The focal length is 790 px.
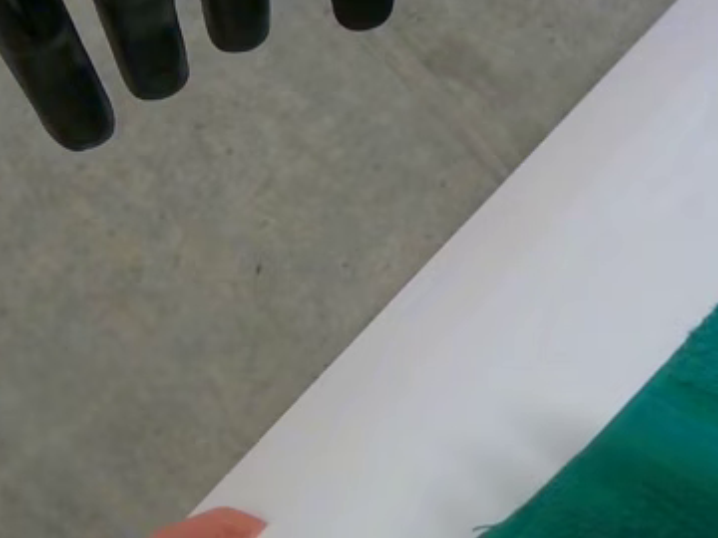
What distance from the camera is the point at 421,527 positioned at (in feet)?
1.12

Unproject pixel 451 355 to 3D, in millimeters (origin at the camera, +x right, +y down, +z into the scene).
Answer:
(57, 53, 472)

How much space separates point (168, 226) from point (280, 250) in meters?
0.09

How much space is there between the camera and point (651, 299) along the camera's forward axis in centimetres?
34.4

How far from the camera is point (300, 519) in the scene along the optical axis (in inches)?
17.92

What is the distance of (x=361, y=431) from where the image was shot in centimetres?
48.8

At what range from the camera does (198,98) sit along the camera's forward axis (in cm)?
62.9

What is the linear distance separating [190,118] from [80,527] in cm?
34.4

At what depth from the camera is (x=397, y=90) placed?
66.2cm

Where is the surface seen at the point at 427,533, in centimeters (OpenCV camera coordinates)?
(3.0, 11.7, 33.7)

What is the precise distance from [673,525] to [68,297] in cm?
50.6

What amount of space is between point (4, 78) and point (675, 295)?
50.4 cm

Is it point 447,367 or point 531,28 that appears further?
point 531,28

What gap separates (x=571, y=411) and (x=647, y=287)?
0.240 ft

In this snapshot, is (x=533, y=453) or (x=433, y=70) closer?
(x=533, y=453)

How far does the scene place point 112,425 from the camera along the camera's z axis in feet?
2.09

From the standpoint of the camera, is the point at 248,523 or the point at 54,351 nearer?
the point at 248,523

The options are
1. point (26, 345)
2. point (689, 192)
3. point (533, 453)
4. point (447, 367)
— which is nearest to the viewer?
point (533, 453)

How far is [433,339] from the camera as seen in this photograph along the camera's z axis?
0.52 meters

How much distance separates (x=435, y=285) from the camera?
0.60 meters

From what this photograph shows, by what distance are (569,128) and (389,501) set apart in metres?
0.39

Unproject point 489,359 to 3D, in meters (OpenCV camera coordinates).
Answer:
(0.072, 0.050, 0.424)

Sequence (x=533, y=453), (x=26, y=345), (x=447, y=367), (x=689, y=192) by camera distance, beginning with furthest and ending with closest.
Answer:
(x=26, y=345) > (x=447, y=367) > (x=689, y=192) > (x=533, y=453)
